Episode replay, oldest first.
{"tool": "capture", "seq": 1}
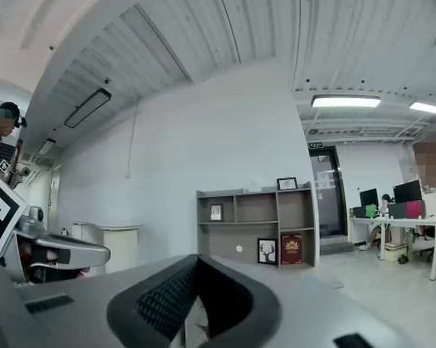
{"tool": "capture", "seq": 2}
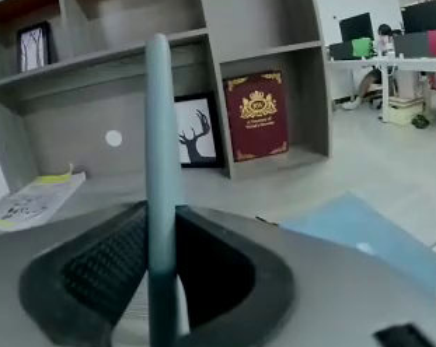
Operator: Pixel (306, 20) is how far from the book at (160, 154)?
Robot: Around 0.52 m
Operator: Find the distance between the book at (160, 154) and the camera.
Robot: Around 0.11 m
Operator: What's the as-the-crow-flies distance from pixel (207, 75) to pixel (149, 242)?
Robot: Around 0.50 m
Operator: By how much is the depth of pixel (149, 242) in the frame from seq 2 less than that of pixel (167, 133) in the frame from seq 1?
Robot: 1.49 m
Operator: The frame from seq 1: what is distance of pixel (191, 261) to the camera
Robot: Around 0.09 m
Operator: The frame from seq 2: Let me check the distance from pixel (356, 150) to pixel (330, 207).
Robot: Around 0.27 m
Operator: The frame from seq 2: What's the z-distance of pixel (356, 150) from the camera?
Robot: Around 0.54 m
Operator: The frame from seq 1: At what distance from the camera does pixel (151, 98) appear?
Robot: Around 1.88 m
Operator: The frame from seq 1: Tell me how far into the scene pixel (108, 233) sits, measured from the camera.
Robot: Around 0.81 m
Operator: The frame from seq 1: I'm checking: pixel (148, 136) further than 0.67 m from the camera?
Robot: Yep
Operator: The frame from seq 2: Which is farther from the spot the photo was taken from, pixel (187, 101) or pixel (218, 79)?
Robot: Pixel (187, 101)
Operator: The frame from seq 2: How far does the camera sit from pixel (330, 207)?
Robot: Around 0.37 m
